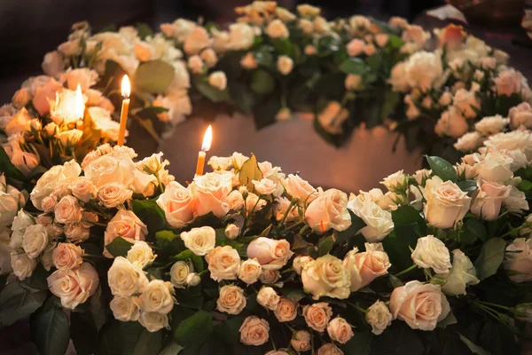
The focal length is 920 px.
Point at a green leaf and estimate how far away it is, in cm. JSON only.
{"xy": [490, 257], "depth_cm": 95.8}
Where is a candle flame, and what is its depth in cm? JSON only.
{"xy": [79, 103], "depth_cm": 111.8}
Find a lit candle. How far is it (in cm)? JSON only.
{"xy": [124, 109], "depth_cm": 107.2}
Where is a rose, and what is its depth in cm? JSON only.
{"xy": [419, 304], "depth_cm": 90.0}
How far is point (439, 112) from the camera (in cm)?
138.1
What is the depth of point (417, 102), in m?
1.411
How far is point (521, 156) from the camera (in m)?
1.063
